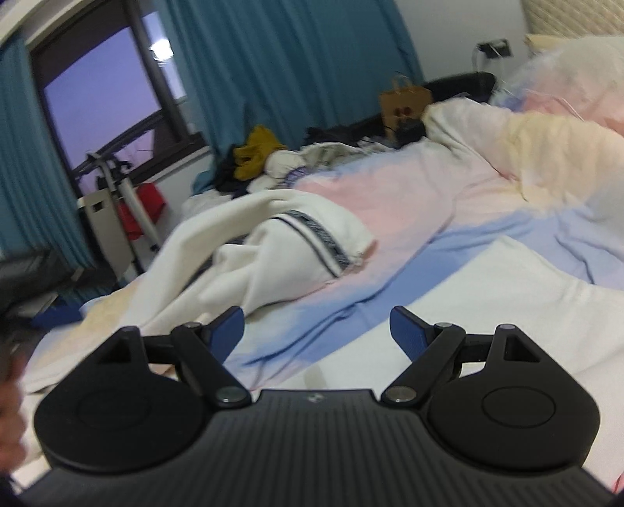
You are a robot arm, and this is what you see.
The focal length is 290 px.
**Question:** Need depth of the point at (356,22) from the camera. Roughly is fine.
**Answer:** 1.4 metres

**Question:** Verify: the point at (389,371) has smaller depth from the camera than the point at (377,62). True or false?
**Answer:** true

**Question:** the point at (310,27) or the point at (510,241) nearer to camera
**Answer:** the point at (510,241)

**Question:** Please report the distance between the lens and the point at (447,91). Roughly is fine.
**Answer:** 1.3 metres

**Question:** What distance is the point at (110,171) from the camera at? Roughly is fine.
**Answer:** 1.2 metres

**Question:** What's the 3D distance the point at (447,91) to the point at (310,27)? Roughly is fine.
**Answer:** 0.9 metres

